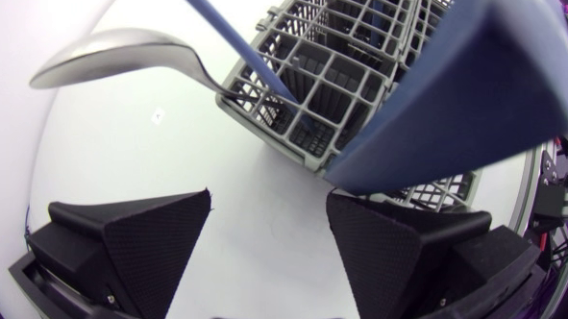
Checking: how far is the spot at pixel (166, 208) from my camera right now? Approximately 2.6 inches
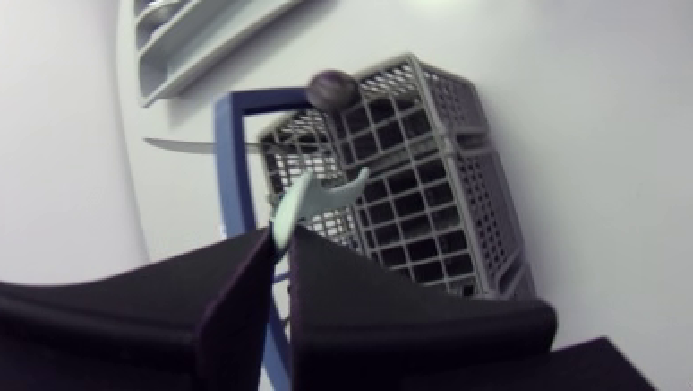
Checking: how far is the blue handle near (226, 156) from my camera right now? Approximately 7.6 inches
